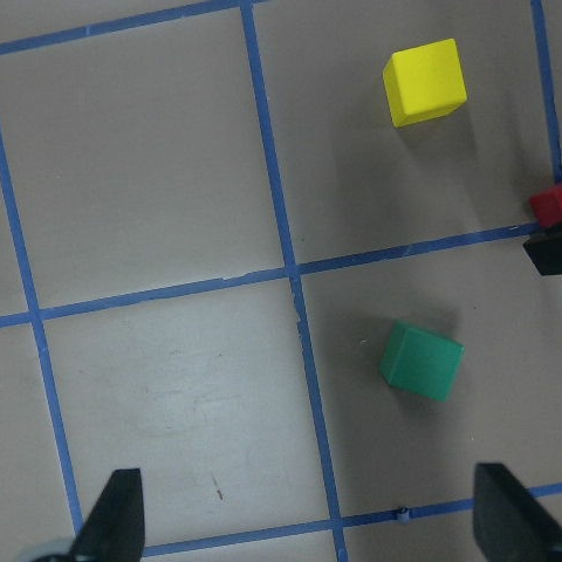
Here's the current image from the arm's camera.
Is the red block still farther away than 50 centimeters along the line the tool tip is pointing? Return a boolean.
false

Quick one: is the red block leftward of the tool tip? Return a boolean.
false

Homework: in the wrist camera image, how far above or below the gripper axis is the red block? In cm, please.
up: 8.8 centimeters

